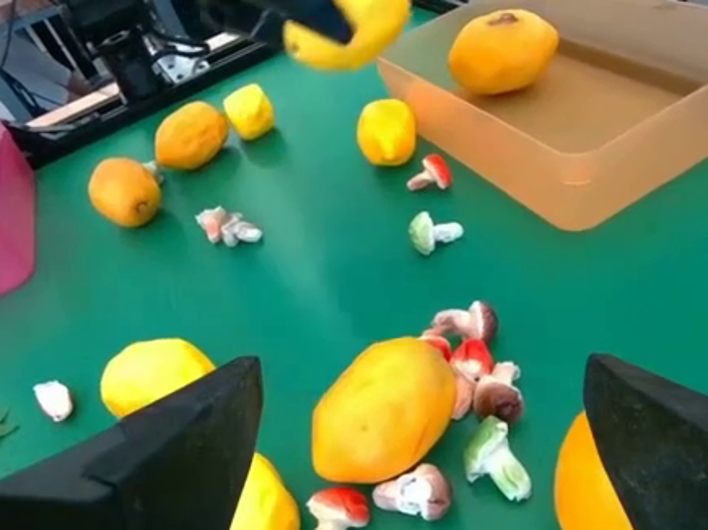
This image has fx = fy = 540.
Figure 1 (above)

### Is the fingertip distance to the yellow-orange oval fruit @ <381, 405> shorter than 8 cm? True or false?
false

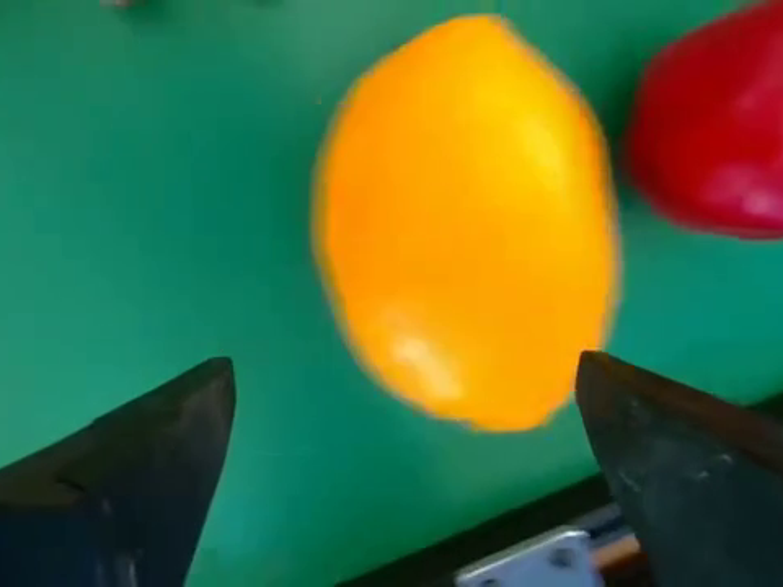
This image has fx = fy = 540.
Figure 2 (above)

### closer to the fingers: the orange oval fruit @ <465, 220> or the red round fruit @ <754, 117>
the orange oval fruit

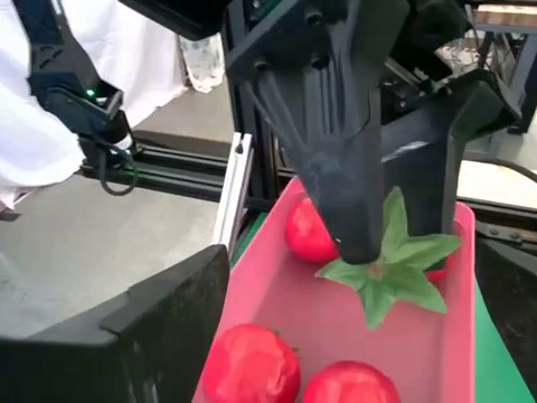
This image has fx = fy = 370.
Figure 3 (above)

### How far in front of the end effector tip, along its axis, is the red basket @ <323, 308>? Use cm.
19.7 cm

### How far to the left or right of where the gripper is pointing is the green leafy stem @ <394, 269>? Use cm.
1.6 cm to the right

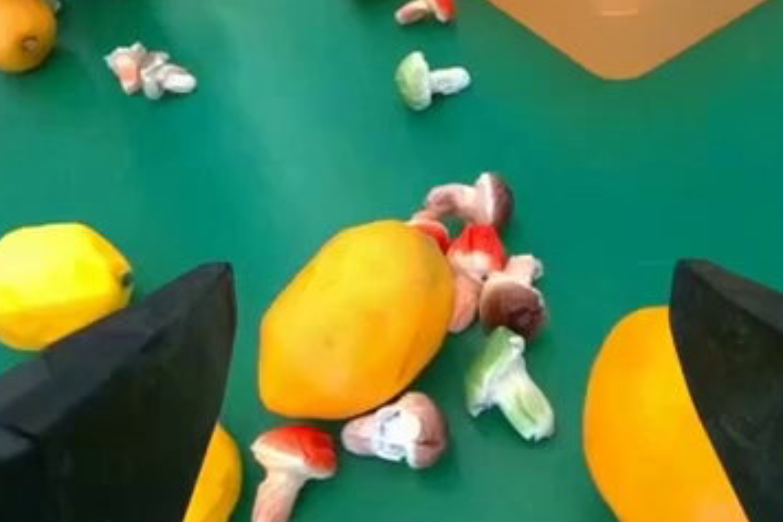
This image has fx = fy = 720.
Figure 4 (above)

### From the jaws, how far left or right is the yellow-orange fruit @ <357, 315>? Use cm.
2.2 cm to the left

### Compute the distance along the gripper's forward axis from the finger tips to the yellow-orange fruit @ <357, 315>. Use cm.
10.7 cm

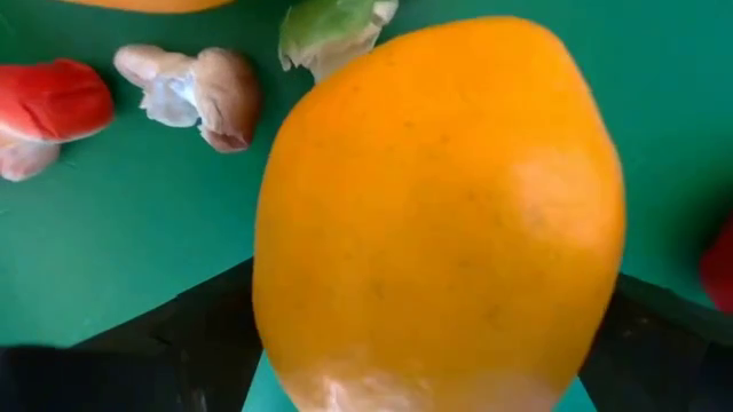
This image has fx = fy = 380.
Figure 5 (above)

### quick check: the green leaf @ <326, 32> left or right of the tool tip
left

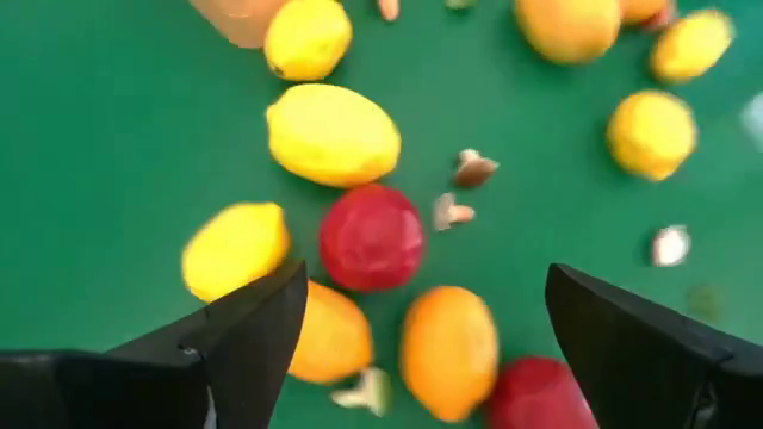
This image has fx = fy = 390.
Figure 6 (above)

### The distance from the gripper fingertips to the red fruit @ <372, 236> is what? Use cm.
11.2 cm

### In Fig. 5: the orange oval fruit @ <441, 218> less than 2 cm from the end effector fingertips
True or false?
false

